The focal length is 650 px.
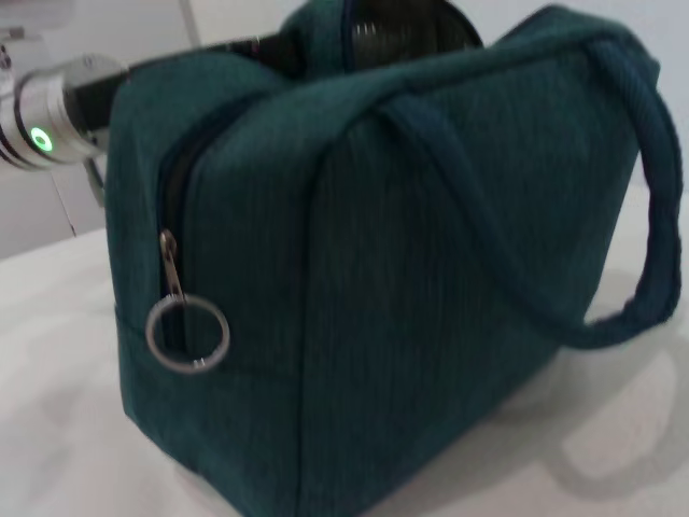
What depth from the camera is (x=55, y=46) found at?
1.278m

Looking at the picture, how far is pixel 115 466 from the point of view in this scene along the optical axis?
35.9 centimetres

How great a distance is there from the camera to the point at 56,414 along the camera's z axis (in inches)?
16.45

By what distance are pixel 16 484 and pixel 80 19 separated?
115.1cm

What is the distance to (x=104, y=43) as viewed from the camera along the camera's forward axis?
1312mm

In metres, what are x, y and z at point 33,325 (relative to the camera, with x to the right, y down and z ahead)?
(-0.261, 0.054, 0.541)

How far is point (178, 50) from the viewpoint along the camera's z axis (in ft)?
4.491

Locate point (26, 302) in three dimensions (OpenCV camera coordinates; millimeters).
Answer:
(-290, 37, 587)

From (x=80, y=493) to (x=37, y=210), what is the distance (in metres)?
1.270

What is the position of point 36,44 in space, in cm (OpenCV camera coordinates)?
(-60.7, -41.5, 126.4)

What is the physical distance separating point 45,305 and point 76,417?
0.661 feet

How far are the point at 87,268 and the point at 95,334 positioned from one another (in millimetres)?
146

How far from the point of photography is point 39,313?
56.2 cm

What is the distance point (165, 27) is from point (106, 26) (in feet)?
0.375

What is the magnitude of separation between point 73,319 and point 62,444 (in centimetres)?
17.8

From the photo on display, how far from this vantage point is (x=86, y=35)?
1.294 m

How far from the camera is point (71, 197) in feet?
4.778

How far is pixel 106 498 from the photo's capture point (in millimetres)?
338
